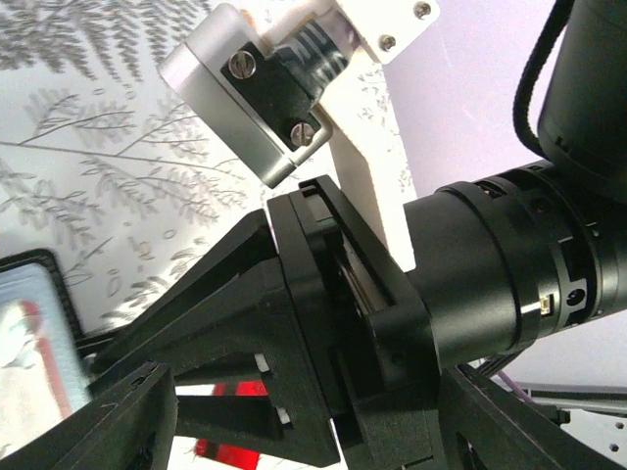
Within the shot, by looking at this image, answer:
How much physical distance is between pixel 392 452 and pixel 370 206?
62 mm

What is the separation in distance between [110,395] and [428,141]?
1.934 ft

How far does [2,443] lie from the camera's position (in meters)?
0.131

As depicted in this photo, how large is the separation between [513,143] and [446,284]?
51.8 cm

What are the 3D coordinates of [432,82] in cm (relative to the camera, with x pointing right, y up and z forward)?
(15.8, 20.2, 56.5)

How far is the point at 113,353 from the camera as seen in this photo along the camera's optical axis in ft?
0.460

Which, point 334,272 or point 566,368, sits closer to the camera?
point 334,272

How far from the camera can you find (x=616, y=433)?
342 millimetres

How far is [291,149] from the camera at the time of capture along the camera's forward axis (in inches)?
3.89

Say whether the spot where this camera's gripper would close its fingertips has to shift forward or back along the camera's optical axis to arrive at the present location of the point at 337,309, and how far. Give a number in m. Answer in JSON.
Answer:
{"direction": "forward", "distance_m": 0.022}

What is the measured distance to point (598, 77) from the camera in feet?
0.314

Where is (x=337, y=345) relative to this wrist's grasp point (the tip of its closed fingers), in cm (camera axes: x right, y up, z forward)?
(0.7, 0.6, 1.3)

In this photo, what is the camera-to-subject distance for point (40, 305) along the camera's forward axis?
0.467 feet

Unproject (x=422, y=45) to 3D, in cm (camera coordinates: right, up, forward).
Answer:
(14.0, 24.4, 54.7)

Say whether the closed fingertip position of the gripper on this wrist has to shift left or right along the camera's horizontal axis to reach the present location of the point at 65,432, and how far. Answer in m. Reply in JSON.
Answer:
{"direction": "left", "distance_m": 0.037}

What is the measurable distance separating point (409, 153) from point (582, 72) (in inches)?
21.16

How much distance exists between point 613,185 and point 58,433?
0.129 meters

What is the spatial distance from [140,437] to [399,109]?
1.918ft

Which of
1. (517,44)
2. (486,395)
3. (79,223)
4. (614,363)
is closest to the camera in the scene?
(486,395)

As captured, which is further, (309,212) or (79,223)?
(79,223)

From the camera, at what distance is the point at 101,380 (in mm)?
127

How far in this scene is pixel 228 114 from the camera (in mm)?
93

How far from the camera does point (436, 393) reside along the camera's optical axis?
95 millimetres

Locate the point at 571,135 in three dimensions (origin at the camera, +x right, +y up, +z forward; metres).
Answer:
(0.066, 0.025, 0.109)

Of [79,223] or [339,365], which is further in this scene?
[79,223]

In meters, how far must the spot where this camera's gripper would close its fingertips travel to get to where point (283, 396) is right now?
0.025

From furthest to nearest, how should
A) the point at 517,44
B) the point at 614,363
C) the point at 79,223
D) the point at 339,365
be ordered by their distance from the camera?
the point at 614,363, the point at 517,44, the point at 79,223, the point at 339,365
